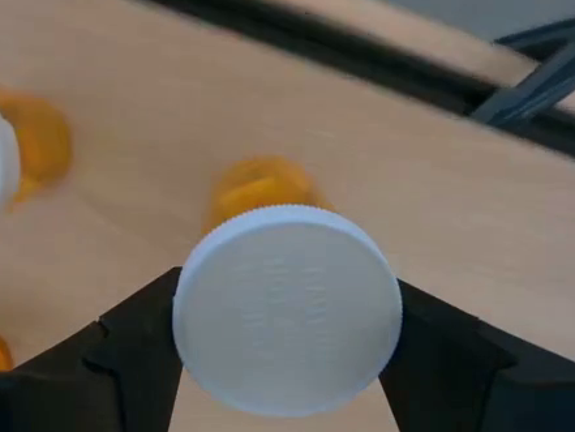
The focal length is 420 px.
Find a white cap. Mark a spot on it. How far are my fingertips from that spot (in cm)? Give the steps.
Where the fingertips would meet: pixel (281, 282), depth ≈ 10.9 cm
White cap: pixel (287, 303), depth ≈ 7.7 cm
Ahead = object depth − fingertip depth = 7.7 − 10.9 = -3.2 cm
Right of the fingertips ≈ -0.2 cm
Down from the fingertips ≈ -0.2 cm
Distance = √(ahead² + right² + down²) = √((-3.2)² + (-0.2)² + (-0.2)²) = 3.2 cm
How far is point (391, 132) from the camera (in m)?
0.171
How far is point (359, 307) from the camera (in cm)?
7.8
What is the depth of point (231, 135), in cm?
16.6
